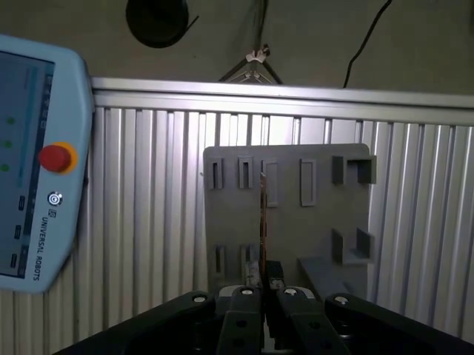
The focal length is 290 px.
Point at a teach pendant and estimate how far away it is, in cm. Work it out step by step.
Pixel: (30, 163)
Endpoints: (47, 44), (47, 289)
Apparent span = 289 - 44 = 245 px
Real span ≈ 28.8 cm
Distance from the camera = focal length · real span / apparent span = 290 · 28.8 / 245 = 34.1 cm
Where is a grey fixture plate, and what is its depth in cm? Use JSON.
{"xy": [312, 222], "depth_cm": 37.0}
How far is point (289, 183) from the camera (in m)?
0.364
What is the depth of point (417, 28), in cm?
114.1
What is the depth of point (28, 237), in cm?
34.8
